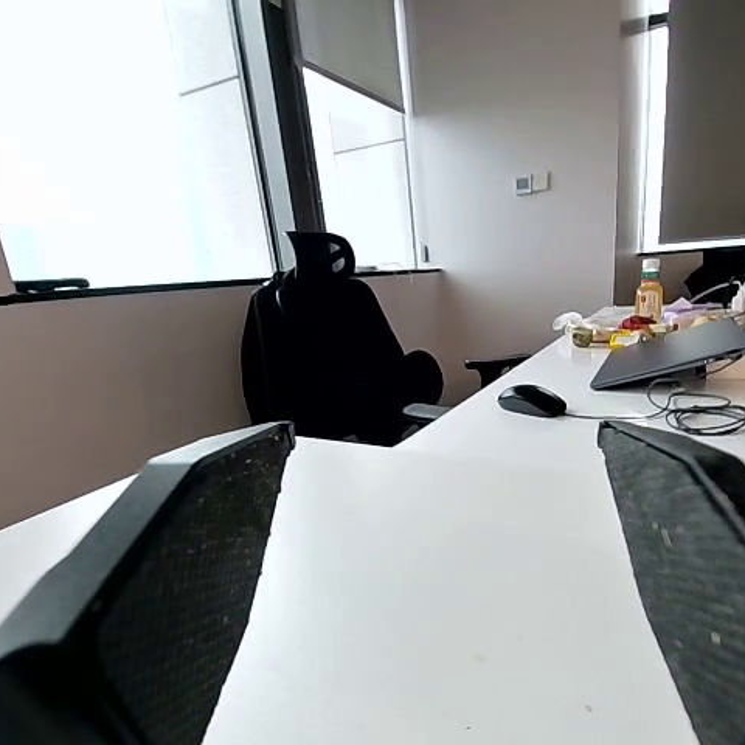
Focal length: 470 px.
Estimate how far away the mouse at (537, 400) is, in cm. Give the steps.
Real size ≈ 9.3 cm
Edges: (500, 394), (565, 405)
Apparent size = √((565 − 500)² + (405 − 394)²) = 66 px
Distance = focal length × real size / apparent size = 470 × 9.3 / 66 = 66.2 cm
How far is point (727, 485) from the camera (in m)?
0.064
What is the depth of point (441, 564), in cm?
34.3
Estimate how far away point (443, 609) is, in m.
0.298
